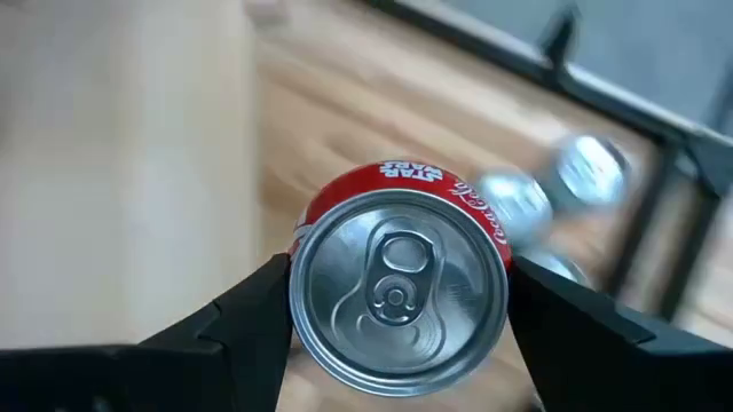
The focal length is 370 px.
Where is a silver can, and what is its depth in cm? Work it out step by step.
Pixel: (584, 177)
Endpoints: (549, 197), (621, 155)
Size in the image = √((621 − 549)² + (197 − 155)²) = 83 px
True size ≈ 6.7 cm
Distance from the camera = focal length × true size / size in the image = 370 × 6.7 / 83 = 29.9 cm
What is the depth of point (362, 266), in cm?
8.6
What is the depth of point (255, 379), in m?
0.071
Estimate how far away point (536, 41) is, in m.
0.430
